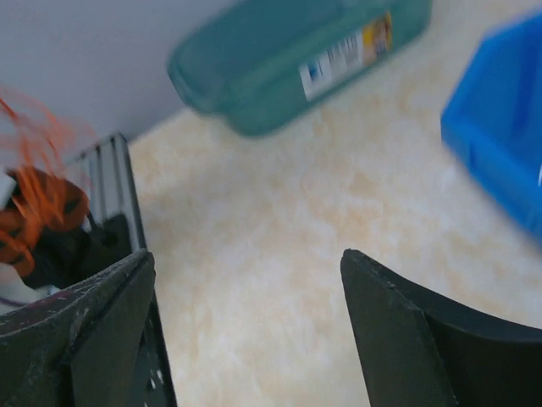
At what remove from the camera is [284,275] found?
0.342 m

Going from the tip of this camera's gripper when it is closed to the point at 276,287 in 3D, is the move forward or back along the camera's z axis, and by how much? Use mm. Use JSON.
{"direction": "forward", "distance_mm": 188}

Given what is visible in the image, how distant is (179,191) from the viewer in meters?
0.475

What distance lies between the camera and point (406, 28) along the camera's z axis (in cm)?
45.0

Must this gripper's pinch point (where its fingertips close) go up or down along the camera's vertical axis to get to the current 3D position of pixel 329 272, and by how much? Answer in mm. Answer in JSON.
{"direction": "down", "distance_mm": 40}

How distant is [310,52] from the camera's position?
1.311 feet

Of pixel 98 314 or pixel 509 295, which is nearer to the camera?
pixel 98 314

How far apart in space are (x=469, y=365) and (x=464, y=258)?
25.7cm

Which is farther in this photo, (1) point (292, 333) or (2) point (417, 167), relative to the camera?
(2) point (417, 167)

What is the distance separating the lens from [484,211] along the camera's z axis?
1.013 ft

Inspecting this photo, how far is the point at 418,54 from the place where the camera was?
46.4 cm

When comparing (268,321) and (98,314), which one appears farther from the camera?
(268,321)

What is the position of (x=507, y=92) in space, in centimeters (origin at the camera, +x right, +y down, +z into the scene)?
(19.1, -8.9, 29.9)

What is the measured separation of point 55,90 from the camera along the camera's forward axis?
0.551m

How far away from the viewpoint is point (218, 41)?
0.572m

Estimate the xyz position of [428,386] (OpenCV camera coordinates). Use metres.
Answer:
(0.034, 0.039, 0.078)

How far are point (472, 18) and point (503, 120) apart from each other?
0.755ft

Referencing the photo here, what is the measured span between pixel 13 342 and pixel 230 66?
1.913 ft

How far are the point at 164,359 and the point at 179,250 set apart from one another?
119mm

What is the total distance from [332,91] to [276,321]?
29.1cm

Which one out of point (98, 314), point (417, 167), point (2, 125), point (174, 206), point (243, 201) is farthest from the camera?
point (2, 125)

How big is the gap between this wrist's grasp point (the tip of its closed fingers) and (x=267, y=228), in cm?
23.5

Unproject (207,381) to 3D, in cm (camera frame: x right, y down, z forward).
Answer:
(-5.4, 15.0, 30.5)

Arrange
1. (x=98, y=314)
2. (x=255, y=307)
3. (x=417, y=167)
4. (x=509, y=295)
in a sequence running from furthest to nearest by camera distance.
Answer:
(x=417, y=167)
(x=255, y=307)
(x=509, y=295)
(x=98, y=314)

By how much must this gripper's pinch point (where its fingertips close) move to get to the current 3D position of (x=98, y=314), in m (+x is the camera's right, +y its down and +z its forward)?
(-0.037, 0.008, -0.054)

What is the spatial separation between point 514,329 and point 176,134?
54.3 centimetres

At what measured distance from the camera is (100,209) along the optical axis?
512 millimetres
